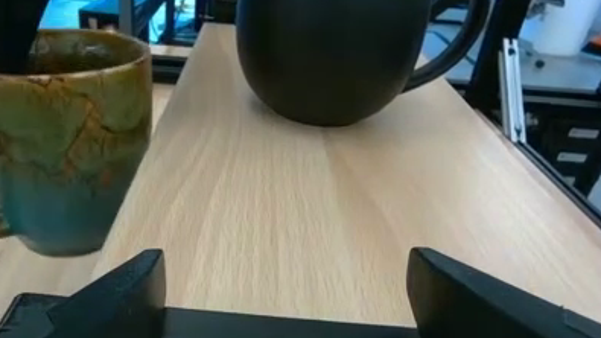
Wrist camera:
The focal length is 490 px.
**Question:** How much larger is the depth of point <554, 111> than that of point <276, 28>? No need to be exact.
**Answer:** 58 centimetres

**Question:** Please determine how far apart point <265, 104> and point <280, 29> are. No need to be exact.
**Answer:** 6 centimetres

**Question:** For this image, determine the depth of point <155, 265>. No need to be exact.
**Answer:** 9 centimetres

